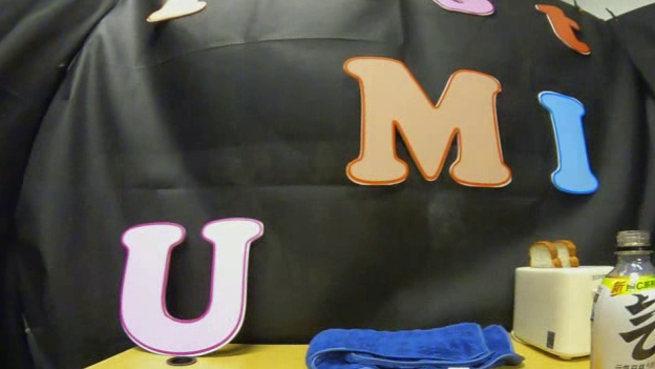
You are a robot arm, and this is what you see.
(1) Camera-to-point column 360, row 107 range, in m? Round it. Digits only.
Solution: 0.68
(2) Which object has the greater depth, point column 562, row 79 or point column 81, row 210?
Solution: point column 562, row 79
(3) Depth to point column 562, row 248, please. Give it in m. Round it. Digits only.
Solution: 0.48
